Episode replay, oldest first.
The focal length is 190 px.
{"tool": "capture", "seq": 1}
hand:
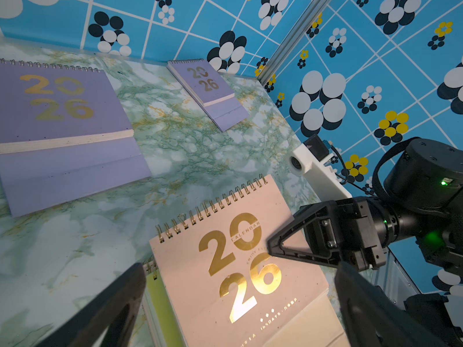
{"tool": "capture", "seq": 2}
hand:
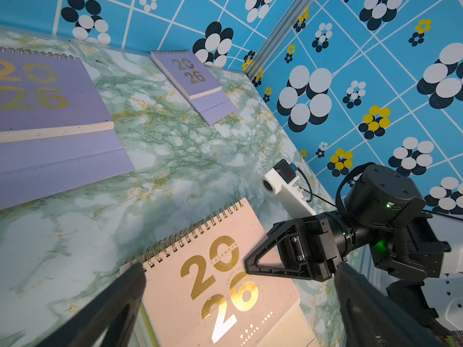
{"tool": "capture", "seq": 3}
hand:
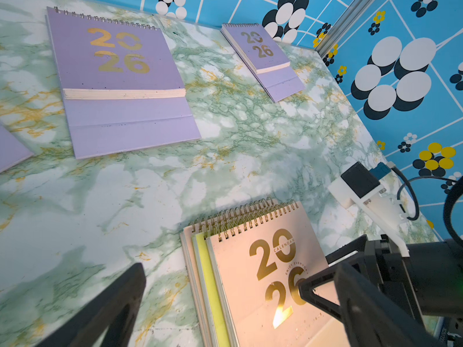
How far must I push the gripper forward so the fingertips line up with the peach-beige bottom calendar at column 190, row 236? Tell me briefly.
Close to 0.100 m.

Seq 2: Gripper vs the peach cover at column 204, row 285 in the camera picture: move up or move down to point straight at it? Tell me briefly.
Down, as the camera sees it.

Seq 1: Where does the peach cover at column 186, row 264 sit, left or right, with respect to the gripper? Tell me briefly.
Left, I think.

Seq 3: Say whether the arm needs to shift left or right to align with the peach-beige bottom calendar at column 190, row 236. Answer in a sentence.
For the peach-beige bottom calendar at column 190, row 236, it's left.

